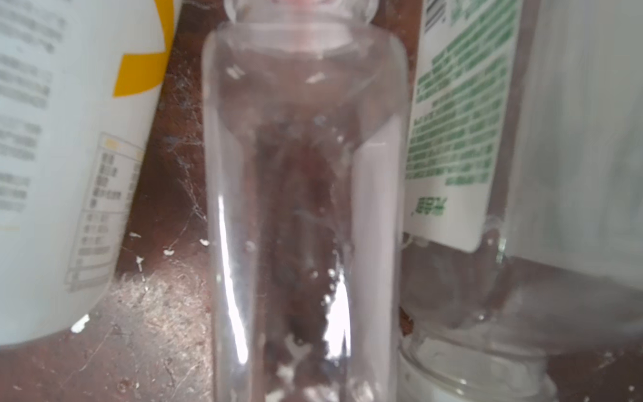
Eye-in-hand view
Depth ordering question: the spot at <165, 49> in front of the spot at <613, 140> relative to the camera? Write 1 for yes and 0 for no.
0
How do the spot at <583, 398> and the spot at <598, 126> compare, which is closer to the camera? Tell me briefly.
Looks like the spot at <598, 126>.
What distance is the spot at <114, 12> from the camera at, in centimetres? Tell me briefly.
Maybe 8 centimetres.
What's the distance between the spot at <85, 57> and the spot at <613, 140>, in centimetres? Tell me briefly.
11 centimetres or so.
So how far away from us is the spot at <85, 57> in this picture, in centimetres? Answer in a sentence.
The camera is 7 centimetres from the spot at <85, 57>.
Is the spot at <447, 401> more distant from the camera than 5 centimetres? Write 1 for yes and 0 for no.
1
